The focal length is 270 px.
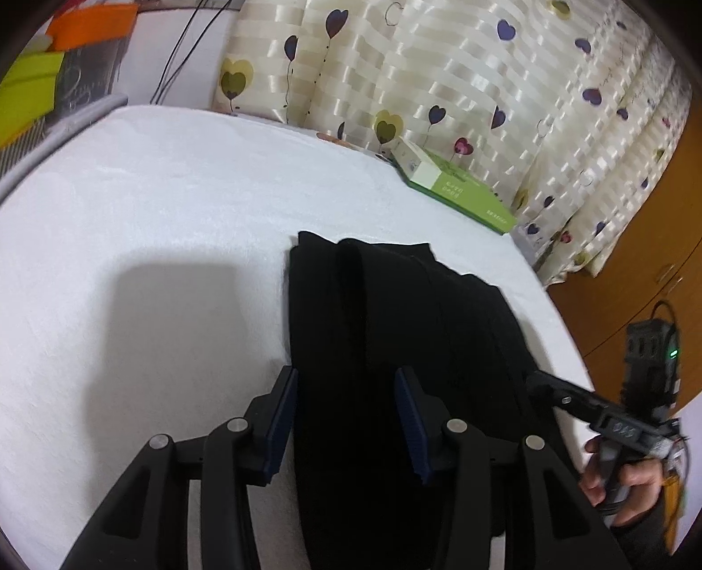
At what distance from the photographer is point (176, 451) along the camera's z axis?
2.29 inches

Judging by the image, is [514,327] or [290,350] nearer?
[290,350]

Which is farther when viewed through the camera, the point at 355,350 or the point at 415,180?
the point at 415,180

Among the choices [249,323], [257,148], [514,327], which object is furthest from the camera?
[257,148]

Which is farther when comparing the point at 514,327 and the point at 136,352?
the point at 514,327

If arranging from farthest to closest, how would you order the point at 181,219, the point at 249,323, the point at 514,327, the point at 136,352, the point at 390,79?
the point at 390,79, the point at 514,327, the point at 181,219, the point at 249,323, the point at 136,352

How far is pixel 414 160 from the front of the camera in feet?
1.252

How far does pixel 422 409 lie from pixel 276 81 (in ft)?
1.514

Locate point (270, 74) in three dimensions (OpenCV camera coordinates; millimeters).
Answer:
(-121, -327, 315)

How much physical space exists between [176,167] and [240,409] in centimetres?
21.5

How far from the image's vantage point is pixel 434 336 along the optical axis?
0.515ft

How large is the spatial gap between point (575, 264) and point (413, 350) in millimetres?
965

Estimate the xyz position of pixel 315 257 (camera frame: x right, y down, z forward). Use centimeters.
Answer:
(-2.3, -1.7, 17.3)

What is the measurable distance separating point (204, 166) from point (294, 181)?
9.0 centimetres

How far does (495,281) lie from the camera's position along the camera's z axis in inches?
12.38

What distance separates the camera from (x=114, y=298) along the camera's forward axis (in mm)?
104

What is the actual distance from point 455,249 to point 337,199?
15.5 centimetres

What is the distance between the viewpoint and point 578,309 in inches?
29.47

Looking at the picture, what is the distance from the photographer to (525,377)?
173 millimetres

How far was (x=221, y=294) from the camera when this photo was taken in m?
0.139

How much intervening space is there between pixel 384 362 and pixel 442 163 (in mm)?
417

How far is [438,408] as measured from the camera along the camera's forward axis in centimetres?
8.4

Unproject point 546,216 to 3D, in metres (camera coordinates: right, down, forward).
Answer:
(0.605, -0.221, 0.668)
